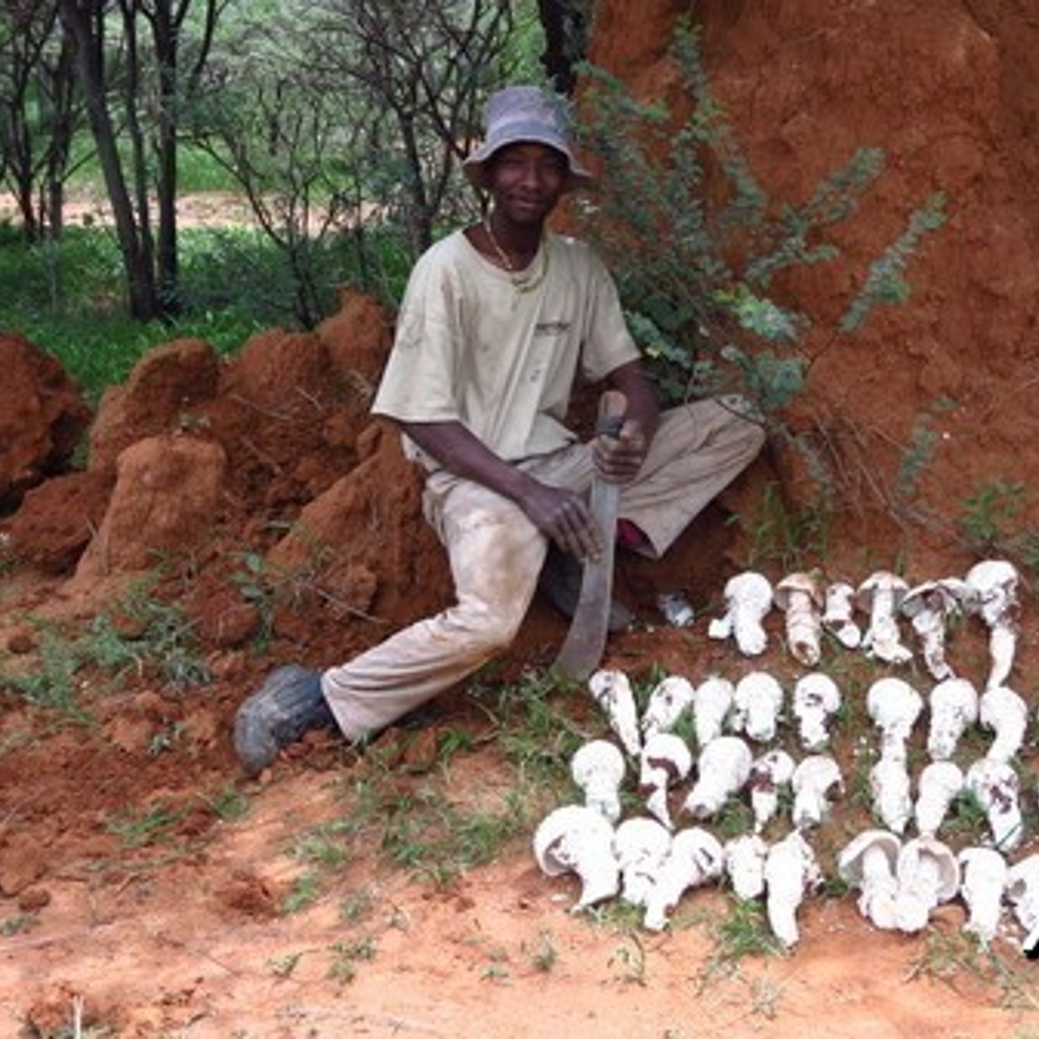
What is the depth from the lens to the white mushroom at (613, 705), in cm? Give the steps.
Edge pixels: (593, 673), (640, 751)
True size across the view ≈ 22.2 cm
Size in pixels = √((640 − 593)² + (751 − 673)²) = 91 px
Focal length ≈ 1870 px
Depth = focal length × true size ÷ size in pixels = 1870 × 22.2 ÷ 91 = 456.2 cm
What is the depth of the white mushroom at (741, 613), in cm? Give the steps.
Edge pixels: (765, 576), (737, 650)
True size across the view ≈ 20.3 cm
Size in pixels = √((765 − 737)² + (650 − 576)²) = 79 px
Depth = focal length × true size ÷ size in pixels = 1870 × 20.3 ÷ 79 = 480.5 cm
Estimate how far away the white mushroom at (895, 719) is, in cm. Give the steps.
Edge pixels: (895, 677), (895, 760)
True size across the view ≈ 19.6 cm
Size in pixels = 760 − 677 = 83 px
Depth = focal length × true size ÷ size in pixels = 1870 × 19.6 ÷ 83 = 441.6 cm
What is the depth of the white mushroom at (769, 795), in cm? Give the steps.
Edge pixels: (782, 749), (755, 832)
True size across the view ≈ 19.9 cm
Size in pixels = √((782 − 755)² + (832 − 749)²) = 87 px
Depth = focal length × true size ÷ size in pixels = 1870 × 19.9 ÷ 87 = 427.7 cm
